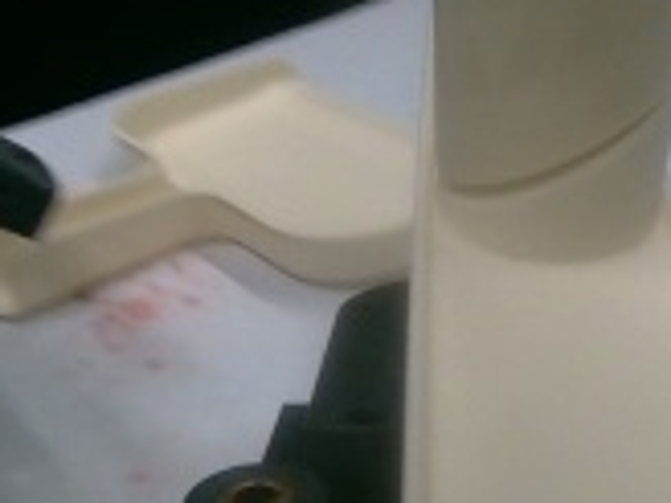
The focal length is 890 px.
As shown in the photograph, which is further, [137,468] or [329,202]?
[329,202]

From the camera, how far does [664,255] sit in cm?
9.4

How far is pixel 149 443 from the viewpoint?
0.229 meters

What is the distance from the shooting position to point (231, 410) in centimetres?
23.6

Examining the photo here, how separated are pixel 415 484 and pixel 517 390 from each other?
14 mm

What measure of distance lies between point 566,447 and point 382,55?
0.404 meters

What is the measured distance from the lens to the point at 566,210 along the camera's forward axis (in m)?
0.094

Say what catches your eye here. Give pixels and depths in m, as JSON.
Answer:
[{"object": "dustpan", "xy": [263, 177], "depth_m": 0.354}]

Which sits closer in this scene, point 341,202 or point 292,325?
point 292,325

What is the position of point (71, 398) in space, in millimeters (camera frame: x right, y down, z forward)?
(-71, 41, 251)

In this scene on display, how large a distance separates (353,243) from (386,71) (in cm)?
19.7

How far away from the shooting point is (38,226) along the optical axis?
8.93 inches

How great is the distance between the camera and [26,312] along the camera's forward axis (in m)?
0.288

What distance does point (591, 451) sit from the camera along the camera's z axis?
0.075m

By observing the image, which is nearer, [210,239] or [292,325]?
[292,325]

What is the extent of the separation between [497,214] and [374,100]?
32.0 centimetres

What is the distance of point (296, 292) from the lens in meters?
0.282

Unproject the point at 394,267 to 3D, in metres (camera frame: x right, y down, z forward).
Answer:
(0.019, 0.005, 0.275)
